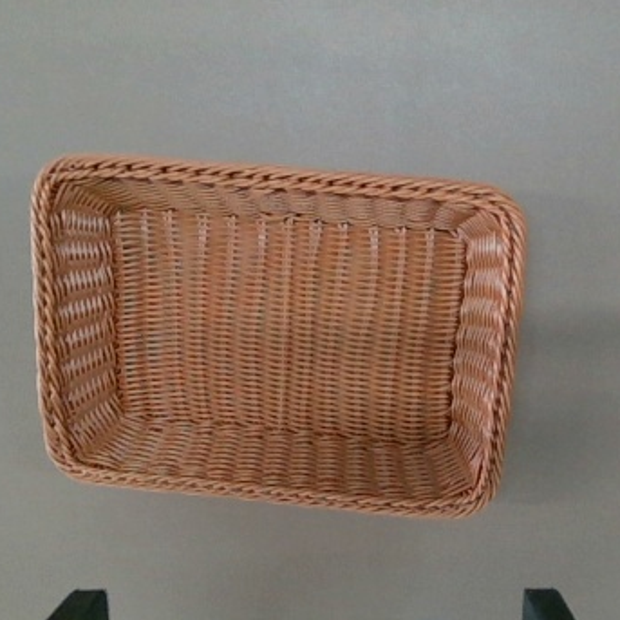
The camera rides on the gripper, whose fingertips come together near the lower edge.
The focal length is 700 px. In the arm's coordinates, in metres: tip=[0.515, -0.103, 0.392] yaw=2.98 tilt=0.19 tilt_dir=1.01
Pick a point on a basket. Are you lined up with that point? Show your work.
Basket: at (275, 335)
Where the gripper would land: (385, 290)
Gap right in the picture ≈ -0.086 m
Gap up in the picture ≈ -0.035 m
Picture right, in the arm's axes = (cos(yaw), sin(yaw)) = (cos(2.98), sin(2.98)) = (-0.987, 0.161)
Picture up, in the arm's axes = (-sin(yaw), cos(yaw)) = (-0.161, -0.987)
Move = gap right * picture right + gap up * picture up = -0.086 * (-0.987, 0.161) + (-0.035) * (-0.161, -0.987) = (0.091, 0.021) m
New position = tip + move = (0.515, -0.103) + (0.091, 0.021) = (0.606, -0.082) m
Length of the move = sqrt(0.091^2 + 0.021^2) = 0.093 m
Lined up (within 0.02 m)? 0.093 >= 0.02, so no
